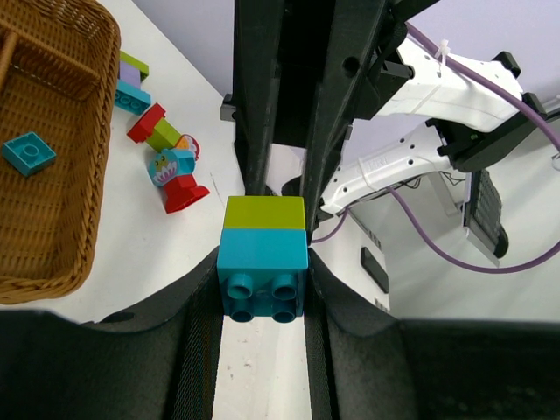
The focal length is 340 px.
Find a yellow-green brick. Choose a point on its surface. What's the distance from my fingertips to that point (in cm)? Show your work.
Where the fingertips would meet: pixel (265, 252), depth ≈ 14.9 cm
Yellow-green brick: pixel (248, 212), depth ≈ 13.4 cm
Forward = object depth - fingertip depth = 13.4 - 14.9 = -1.5 cm
Right of the fingertips ≈ -0.6 cm
Down from the fingertips ≈ -1.8 cm
Total distance = √(forward² + right² + down²) = √((-1.5)² + (-0.6)² + (-1.8)²) = 2.4 cm
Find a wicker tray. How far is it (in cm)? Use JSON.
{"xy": [47, 242], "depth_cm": 34.0}
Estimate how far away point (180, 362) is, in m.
0.075
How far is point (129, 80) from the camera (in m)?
0.486
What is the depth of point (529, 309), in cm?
145.2
